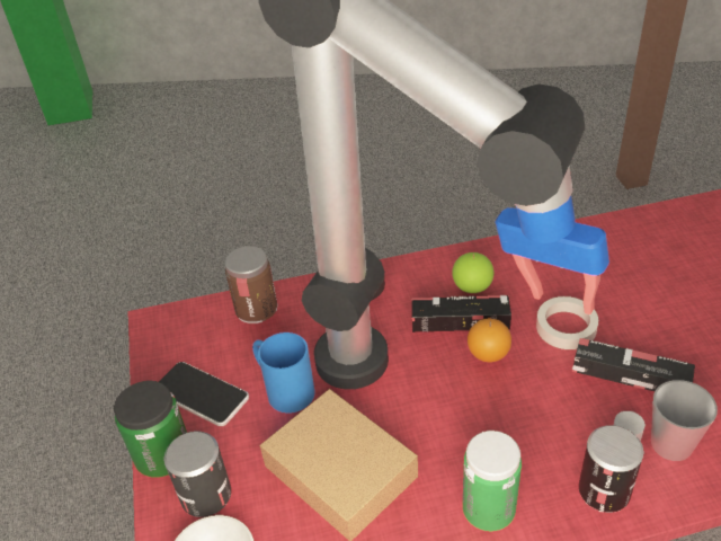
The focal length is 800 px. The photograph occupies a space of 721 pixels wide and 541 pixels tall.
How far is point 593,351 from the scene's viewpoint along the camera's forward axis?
1.279m

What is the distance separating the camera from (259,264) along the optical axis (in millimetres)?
1359

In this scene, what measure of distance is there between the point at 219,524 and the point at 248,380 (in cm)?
27.6

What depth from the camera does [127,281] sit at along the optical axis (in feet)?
8.574

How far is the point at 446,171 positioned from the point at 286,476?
1.956m

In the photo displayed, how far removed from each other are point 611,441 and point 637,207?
0.680 m

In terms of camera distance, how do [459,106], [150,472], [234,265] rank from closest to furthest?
[459,106] < [150,472] < [234,265]

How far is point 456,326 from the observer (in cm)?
137.4

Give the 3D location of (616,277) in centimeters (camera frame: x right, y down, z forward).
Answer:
(47.2, 1.4, 145.4)

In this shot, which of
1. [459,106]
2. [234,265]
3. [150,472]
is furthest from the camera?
[234,265]

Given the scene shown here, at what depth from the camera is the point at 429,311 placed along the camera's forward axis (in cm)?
137.0

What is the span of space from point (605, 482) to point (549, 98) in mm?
528

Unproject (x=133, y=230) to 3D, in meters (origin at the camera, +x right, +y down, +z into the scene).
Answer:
(-0.784, -0.138, 2.807)

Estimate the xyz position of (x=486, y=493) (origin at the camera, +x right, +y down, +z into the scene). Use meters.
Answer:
(0.163, 0.289, 1.034)

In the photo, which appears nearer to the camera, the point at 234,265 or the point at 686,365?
the point at 686,365

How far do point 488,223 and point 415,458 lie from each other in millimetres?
1670

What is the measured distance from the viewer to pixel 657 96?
100.65 inches

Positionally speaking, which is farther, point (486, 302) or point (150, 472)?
point (486, 302)

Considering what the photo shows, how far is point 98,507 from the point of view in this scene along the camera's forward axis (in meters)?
2.000

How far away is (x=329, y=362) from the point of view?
1.304 metres

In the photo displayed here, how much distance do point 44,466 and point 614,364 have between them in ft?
5.009

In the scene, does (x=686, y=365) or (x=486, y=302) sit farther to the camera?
(x=486, y=302)

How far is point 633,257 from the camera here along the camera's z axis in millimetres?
1492
